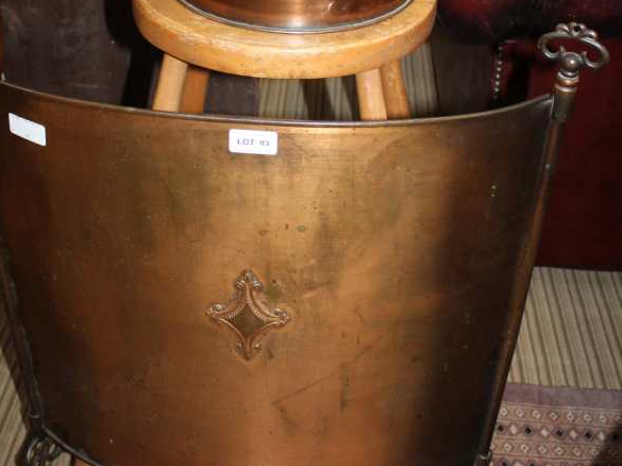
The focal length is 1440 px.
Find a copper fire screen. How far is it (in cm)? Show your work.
Position in the image: (265, 292)
Endpoints: (5, 262), (516, 321)
Span in the image = sqrt((516 - 5)^2 + (321 - 262)^2) = 514 px
Actual span ≈ 55.0 cm
Depth = focal length * actual span / span in the image = 1440 * 55.0 / 514 = 154.1 cm
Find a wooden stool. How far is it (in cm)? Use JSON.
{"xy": [279, 62], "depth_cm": 150.5}
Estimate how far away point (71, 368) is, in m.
1.644
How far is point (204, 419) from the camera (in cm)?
160.0
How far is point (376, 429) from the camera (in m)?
1.606
